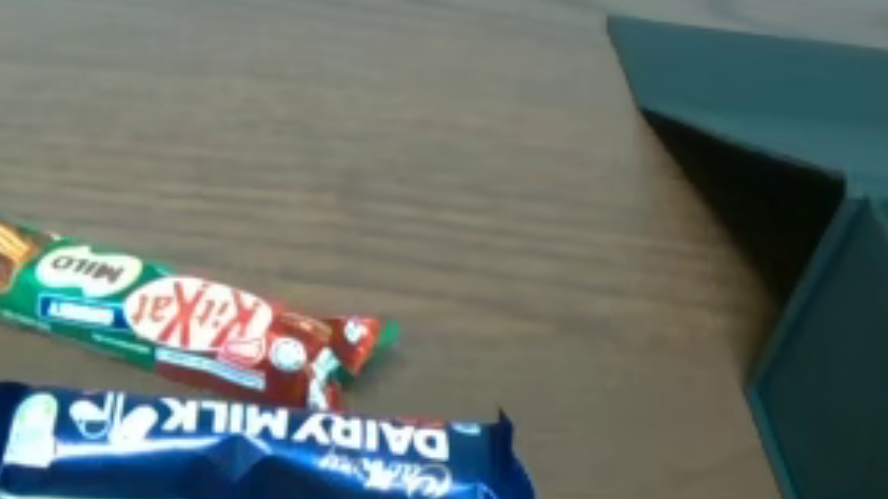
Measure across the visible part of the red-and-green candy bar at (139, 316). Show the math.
Physical size ≈ 2.7 cm
Edges: (127, 357), (157, 264)
Size in the image = √((157 − 127)² + (357 − 264)²) = 98 px
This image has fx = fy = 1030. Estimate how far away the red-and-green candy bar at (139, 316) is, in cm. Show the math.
Depth = focal length × physical size / size in the image = 1030 × 2.7 / 98 = 28.4 cm
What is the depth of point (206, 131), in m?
0.39
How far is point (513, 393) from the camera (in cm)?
31.3
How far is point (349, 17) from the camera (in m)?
0.46
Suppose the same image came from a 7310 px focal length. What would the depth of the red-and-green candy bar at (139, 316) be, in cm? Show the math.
Depth = focal length × physical size / size in the image = 7310 × 2.7 / 98 = 201.4 cm
